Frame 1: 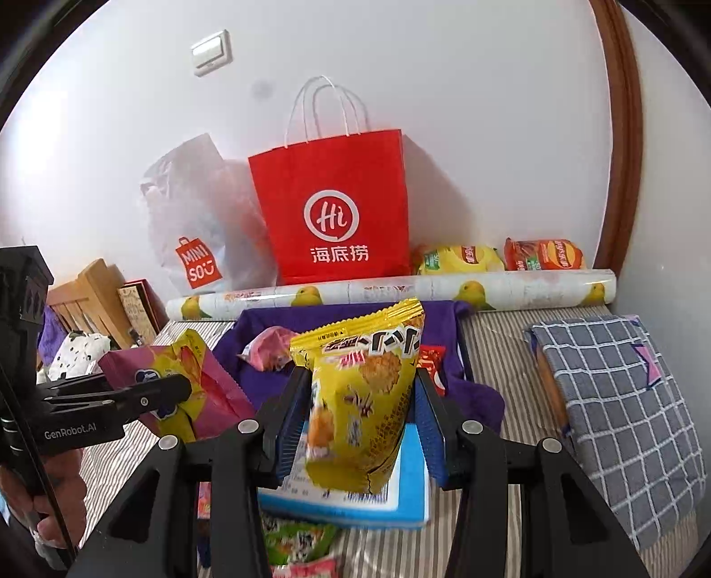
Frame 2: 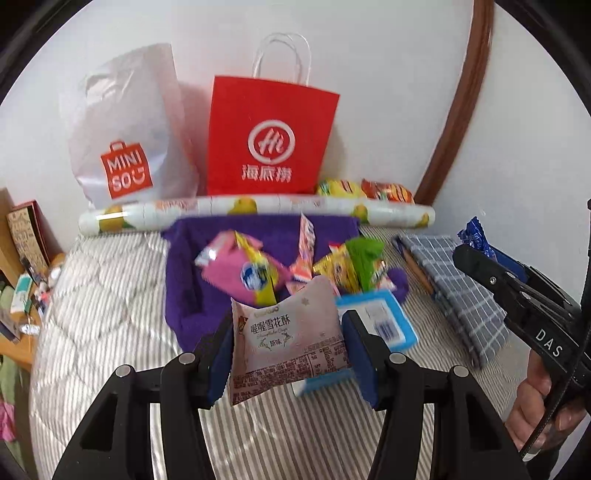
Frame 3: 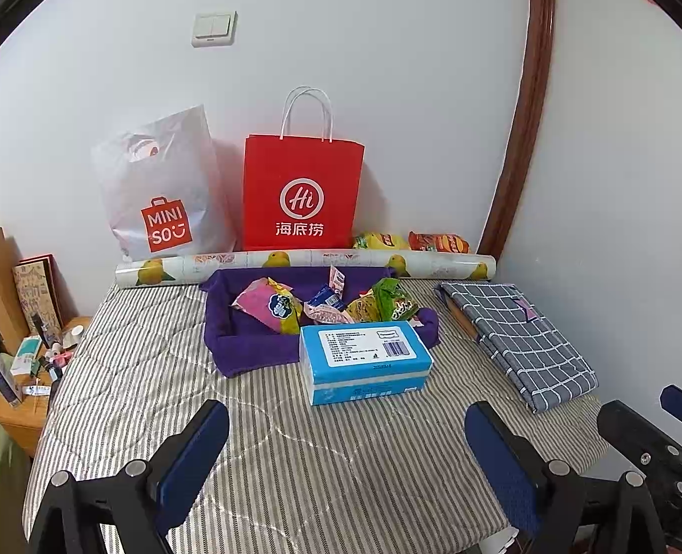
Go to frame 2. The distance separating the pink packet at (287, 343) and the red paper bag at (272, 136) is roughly 368 millimetres.
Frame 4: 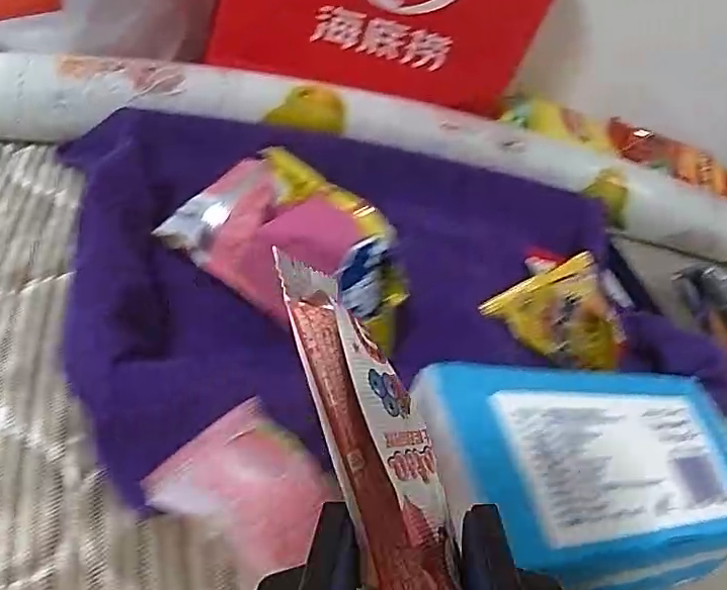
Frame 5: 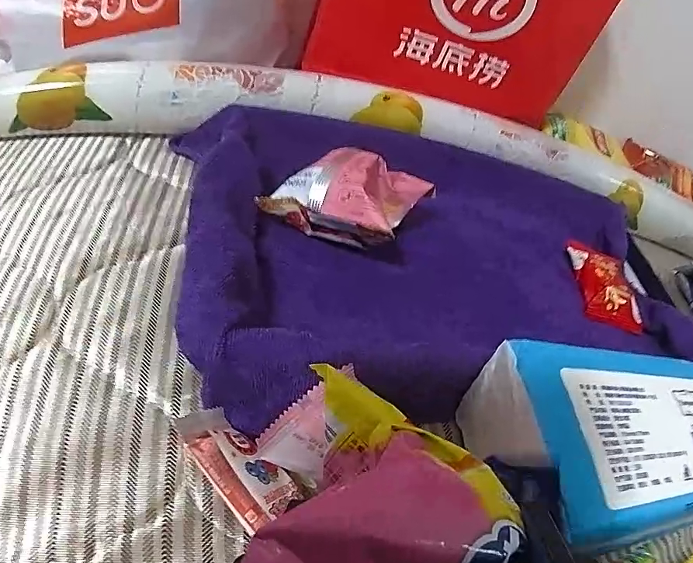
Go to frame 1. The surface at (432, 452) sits 74 millimetres from the camera.
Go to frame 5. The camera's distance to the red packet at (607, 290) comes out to 309 millimetres.
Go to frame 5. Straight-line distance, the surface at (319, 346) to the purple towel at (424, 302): 99 millimetres.
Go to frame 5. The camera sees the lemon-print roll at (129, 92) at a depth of 290 millimetres.
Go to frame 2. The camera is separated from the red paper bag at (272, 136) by 363 millimetres.
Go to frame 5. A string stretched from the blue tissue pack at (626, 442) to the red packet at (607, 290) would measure 176 millimetres.
